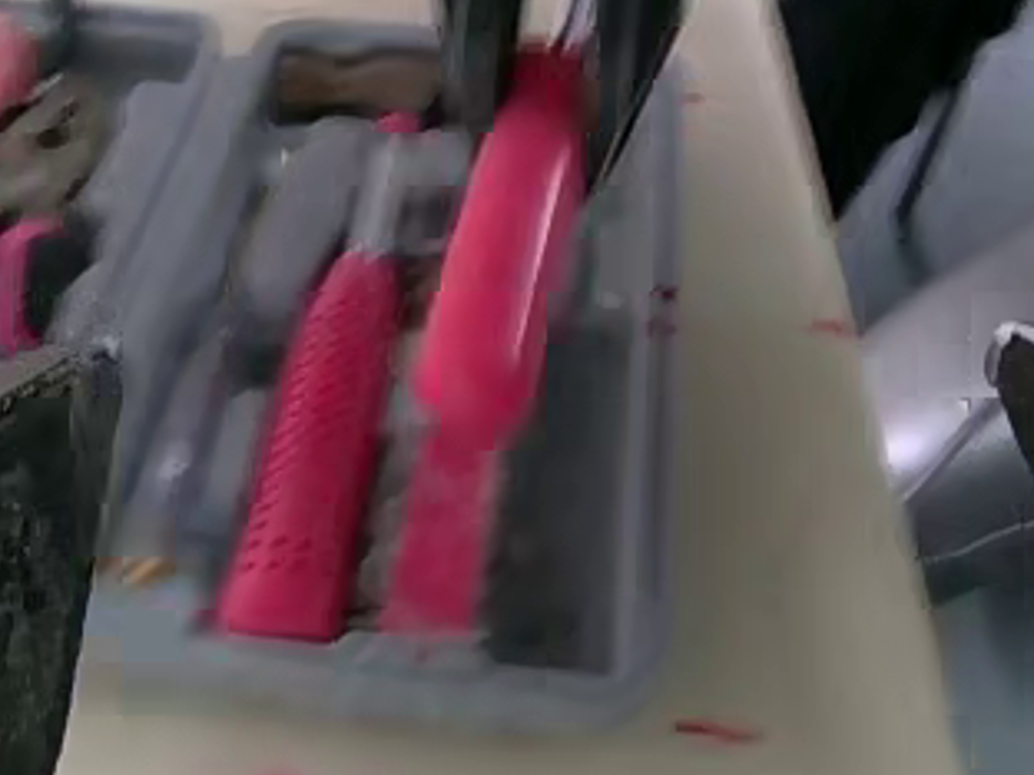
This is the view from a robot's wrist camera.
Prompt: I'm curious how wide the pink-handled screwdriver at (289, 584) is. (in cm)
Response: About 2.0 centimeters

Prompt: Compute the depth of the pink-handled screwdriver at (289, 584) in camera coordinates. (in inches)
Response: About 9.2 inches

